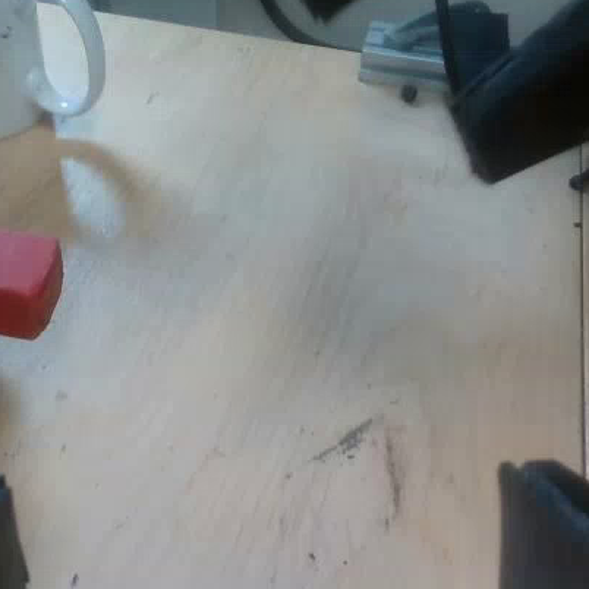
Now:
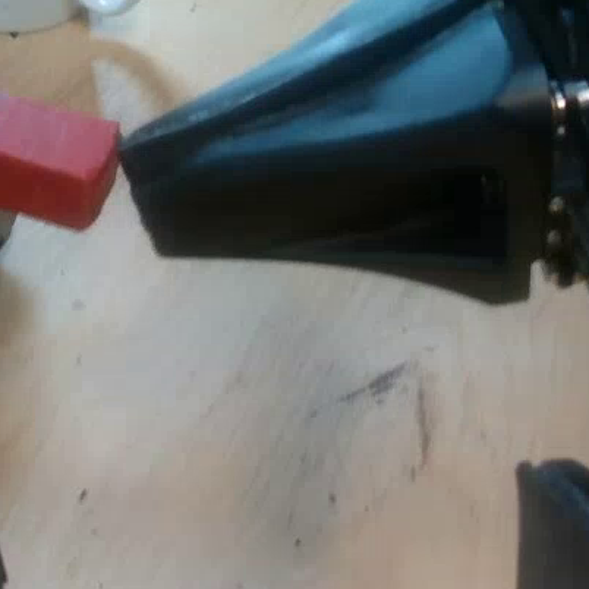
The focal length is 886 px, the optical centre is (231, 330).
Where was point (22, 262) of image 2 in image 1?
[6, 360]
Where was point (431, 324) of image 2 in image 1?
[395, 379]
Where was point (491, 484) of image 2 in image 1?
[463, 527]
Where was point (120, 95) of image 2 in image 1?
[88, 191]
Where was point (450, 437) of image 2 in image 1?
[420, 485]
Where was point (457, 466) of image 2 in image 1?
[429, 513]
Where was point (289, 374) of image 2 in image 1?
[263, 440]
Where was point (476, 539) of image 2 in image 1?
[452, 582]
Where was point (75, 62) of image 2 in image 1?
[43, 165]
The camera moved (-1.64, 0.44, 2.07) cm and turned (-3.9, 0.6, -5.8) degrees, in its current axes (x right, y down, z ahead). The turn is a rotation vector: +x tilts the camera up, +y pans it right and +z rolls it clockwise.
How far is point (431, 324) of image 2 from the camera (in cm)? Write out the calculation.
Same point in image 1: (395, 379)
Lens distortion: small
Corrected for the turn = (395, 379) rotated by (3.9, -0.6, 5.8) degrees = (382, 334)
Disparity in x = 382 - 431 = -49 px
Pixels from centre = 382 - 231 = 151 px
Depth = (focal length × move right - pixels from centre × move ahead) / disparity = (886 × (-1.64) - 151 × 2.07) / (-49) = (-1453.04 - 312.57) / (-49) = -1765.61 / (-49) = 36.0 cm
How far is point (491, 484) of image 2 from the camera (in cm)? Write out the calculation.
Same point in image 1: (463, 527)
Lens distortion: small
Corrected for the turn = (463, 527) rotated by (3.9, -0.6, 5.8) degrees = (432, 486)
Disparity in x = 432 - 491 = -59 px
Pixels from centre = 432 - 231 = 201 px
Depth = (focal length × move right - pixels from centre × move ahead) / disparity = (886 × (-1.64) - 201 × 2.07) / (-59) = (-1453.04 - 416.07) / (-59) = -1869.11 / (-59) = 31.7 cm
